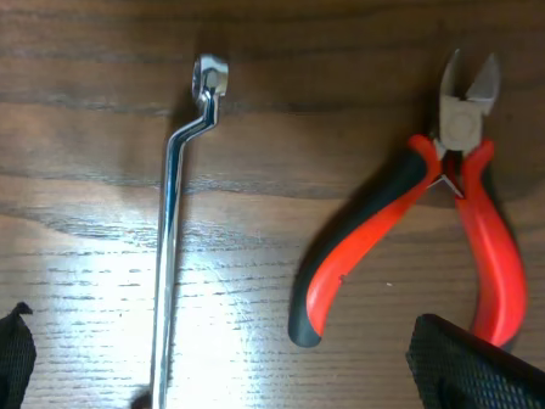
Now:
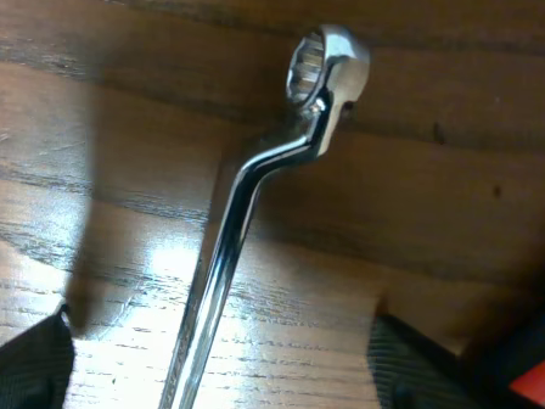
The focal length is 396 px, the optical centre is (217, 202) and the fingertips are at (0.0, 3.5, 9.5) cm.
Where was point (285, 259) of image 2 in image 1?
[219, 203]
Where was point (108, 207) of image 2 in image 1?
[100, 186]
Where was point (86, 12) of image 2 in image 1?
[71, 67]
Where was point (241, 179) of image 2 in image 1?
[170, 147]
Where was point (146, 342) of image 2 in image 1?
[138, 280]
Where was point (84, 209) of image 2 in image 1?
[85, 190]
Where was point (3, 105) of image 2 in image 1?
[26, 130]
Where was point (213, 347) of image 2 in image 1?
[184, 276]
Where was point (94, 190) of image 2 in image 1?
[90, 176]
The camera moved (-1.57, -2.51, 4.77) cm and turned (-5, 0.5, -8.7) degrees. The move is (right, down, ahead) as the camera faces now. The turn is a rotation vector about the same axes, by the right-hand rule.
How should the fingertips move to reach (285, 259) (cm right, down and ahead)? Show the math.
Match in image 1: (219, 203)
Lens distortion: small
Without the rotation = (219, 203) rotated by (5, -0.5, 8.7) degrees = (218, 169)
Disparity in y = 169 - 259 = -90 px
Pixels from centre = 169 - 202 = -33 px
Depth = (focal length × move down - pixels from centre × move ahead) / disparity = (396 × (-2.51) - (-33) × 4.77) / (-90) = (-993.96 - (-157.41)) / (-90) = -836.55 / (-90) = 9.3 cm
Right of the camera = (x - centre x) × depth / focal length = (285 - 217) × 9.3 / 396 = 1.6 cm
Down from the camera = (y - centre y) × depth / focal length = (259 - 202) × 9.3 / 396 = 1.3 cm
Offset = (right, down, depth) - fingertips = (1.6, 1.3, 9.3) - (0.0, 3.5, 9.5) = (1.6, -2.2, -0.2) cm
If I closed now, would that point be between the fingertips? no
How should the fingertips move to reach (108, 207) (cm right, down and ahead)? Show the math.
Match in image 1: (100, 186)
Lens distortion: small
Without the rotation = (100, 186) rotated by (5, -0.5, 8.7) degrees = (102, 133)
Disparity in y = 133 - 207 = -74 px
Pixels from centre = 133 - 202 = -69 px
Depth = (focal length × move down - pixels from centre × move ahead) / disparity = (396 × (-2.51) - (-69) × 4.77) / (-74) = (-993.96 - (-329.13)) / (-74) = -664.83 / (-74) = 9.0 cm
Right of the camera = (x - centre x) × depth / focal length = (108 - 217) × 9.0 / 396 = -2.5 cm
Down from the camera = (y - centre y) × depth / focal length = (207 - 202) × 9.0 / 396 = 0.1 cm
Offset = (right, down, depth) - fingertips = (-2.5, 0.1, 9.0) - (0.0, 3.5, 9.5) = (-2.5, -3.4, -0.5) cm
If I closed now, would that point be between the fingertips? no
